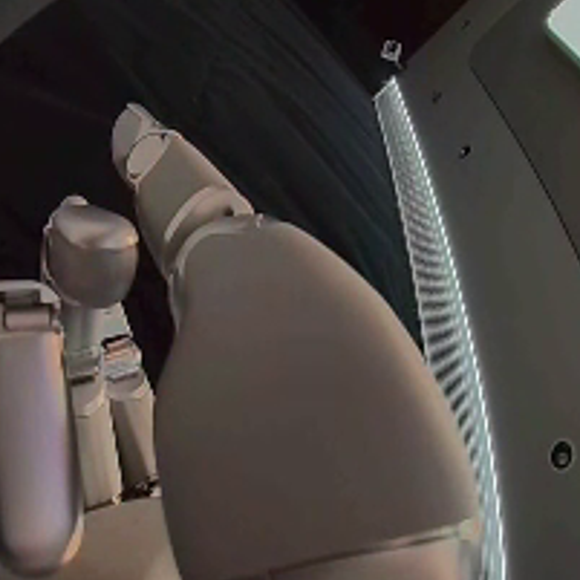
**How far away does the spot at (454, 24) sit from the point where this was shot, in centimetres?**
253.0 cm

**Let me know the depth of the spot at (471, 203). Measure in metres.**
1.893 m

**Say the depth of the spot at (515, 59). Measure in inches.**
79.2 in

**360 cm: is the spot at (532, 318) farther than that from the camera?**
no

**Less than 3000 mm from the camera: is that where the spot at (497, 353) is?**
yes

